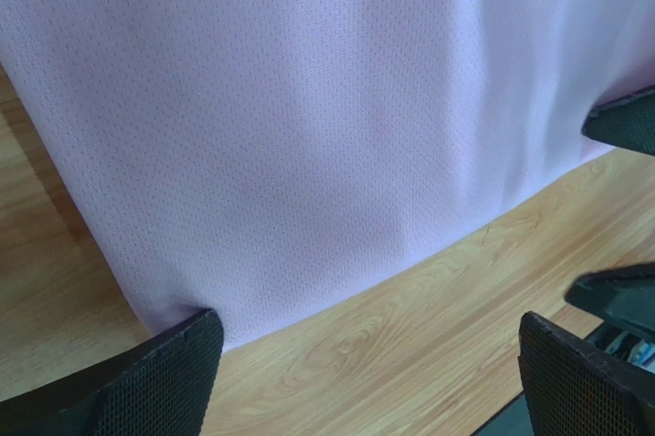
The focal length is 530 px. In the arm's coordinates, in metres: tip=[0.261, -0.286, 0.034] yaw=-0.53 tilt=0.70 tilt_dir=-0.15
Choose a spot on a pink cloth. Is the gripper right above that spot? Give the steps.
Pink cloth: pixel (329, 130)
Where the gripper would land: (317, 279)
Error right in the picture ≈ 0.006 m
Error up in the picture ≈ 0.049 m
Picture right, in the arm's axes = (cos(yaw), sin(yaw)) = (cos(-0.53), sin(-0.53)) = (0.863, -0.506)
Picture up, in the arm's axes = (-sin(yaw), cos(yaw)) = (0.506, 0.863)
Move = error right × picture right + error up × picture up = 0.006 × (0.863, -0.506) + 0.049 × (0.506, 0.863) = (0.030, 0.039) m
Goal = tip + move = (0.261, -0.286) + (0.030, 0.039) = (0.291, -0.247) m
Length of the move = √(0.030² + 0.039²) = 0.049 m
Lined up (within 0.02 m)? 0.049 ≥ 0.02, so no
